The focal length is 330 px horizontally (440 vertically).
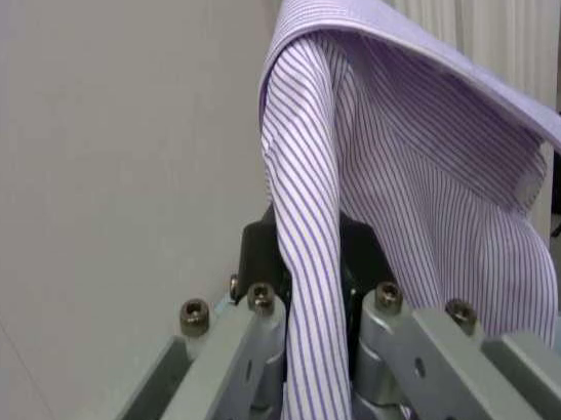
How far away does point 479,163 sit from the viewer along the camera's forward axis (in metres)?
0.17

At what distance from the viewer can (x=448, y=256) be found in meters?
0.18

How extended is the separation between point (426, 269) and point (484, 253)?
30 mm

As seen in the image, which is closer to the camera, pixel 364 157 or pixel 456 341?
pixel 456 341

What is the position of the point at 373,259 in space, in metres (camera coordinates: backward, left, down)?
(-0.108, -0.030, 0.012)

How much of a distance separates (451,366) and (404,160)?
11.7 centimetres

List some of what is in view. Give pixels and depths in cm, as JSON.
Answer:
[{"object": "striped shirt", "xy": [426, 170], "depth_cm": 17.6}]

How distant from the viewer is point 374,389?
0.10 m

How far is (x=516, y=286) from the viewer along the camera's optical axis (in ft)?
0.55

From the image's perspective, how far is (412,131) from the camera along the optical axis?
0.17 m

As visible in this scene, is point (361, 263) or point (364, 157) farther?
point (364, 157)

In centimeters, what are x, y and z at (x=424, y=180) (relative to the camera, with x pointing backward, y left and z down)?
(-17.6, -7.5, -1.1)

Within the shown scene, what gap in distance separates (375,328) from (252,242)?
0.05 meters

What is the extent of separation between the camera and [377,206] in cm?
17.5

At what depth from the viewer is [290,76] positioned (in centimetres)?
13.1

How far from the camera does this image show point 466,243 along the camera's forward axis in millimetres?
176

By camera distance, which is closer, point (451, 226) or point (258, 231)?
point (258, 231)

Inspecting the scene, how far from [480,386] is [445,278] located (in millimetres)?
125
